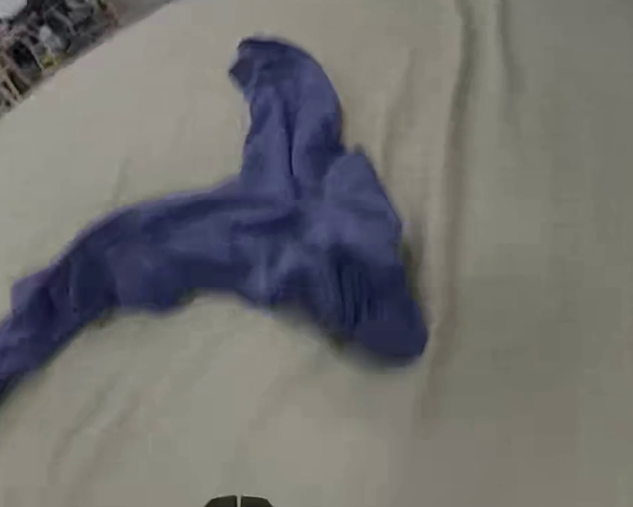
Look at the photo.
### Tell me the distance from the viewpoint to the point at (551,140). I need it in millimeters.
318 millimeters.

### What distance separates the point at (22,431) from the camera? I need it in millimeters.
271 millimeters.

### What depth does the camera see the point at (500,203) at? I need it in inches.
11.5 inches.

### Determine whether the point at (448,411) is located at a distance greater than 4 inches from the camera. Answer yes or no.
Yes.

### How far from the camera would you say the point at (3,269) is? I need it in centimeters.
45.4 centimeters.

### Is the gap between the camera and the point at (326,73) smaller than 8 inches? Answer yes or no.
No.

